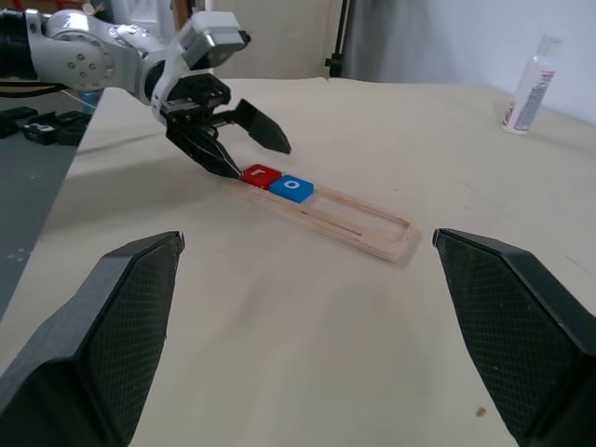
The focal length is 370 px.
distance from camera to the spot at (x=173, y=76)? Roughly is fine. Say it as you would aloud.
thirty-one centimetres
Tell me whether the spot at (x=361, y=237) is closer to the camera than the spot at (x=113, y=304). Write 1 for yes and 0 for no.
0
Could you check if the spot at (x=264, y=405) is closer to the camera than 10 centimetres? Write 1 for yes and 0 for no.
0
What depth would a depth sensor at the camera report for the spot at (x=107, y=389)? Roughly is fine. Say it as you would aloud.
six centimetres
How far from the spot at (x=173, y=76) is the spot at (x=113, y=304)? Roughly is fine. Say it as you would aloud.
twenty-nine centimetres
Need the farther of the spot at (x=384, y=286) and the spot at (x=336, y=237) from the camera.
the spot at (x=336, y=237)
